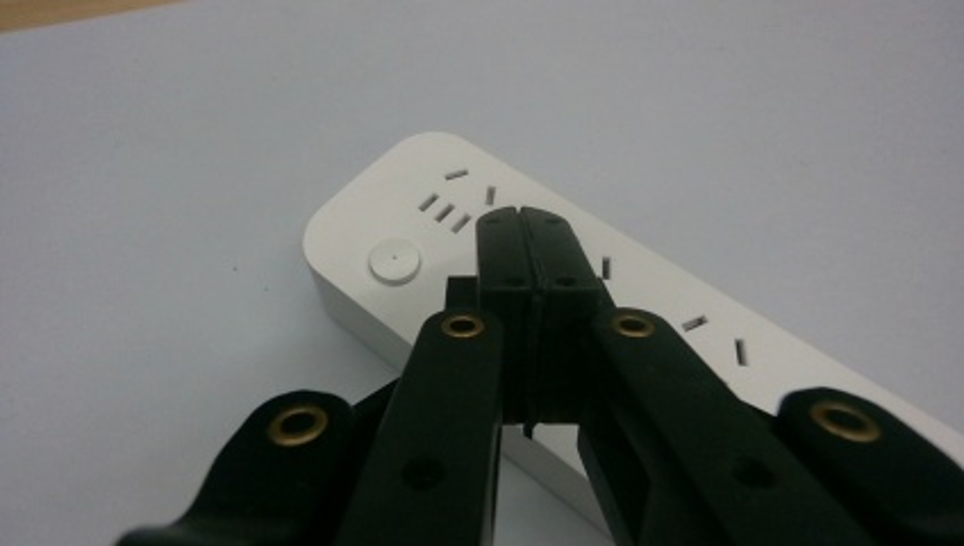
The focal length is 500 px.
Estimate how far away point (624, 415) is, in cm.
6.7
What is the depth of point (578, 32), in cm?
25.1
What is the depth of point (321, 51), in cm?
23.5
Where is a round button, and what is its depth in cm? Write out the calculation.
Pixel: (394, 262)
Endpoints: (369, 261), (419, 261)
Span in pixels = 419 - 369 = 50 px
True span ~ 1.4 cm
Depth = focal length * true span / span in pixels = 500 * 1.4 / 50 = 14.0 cm
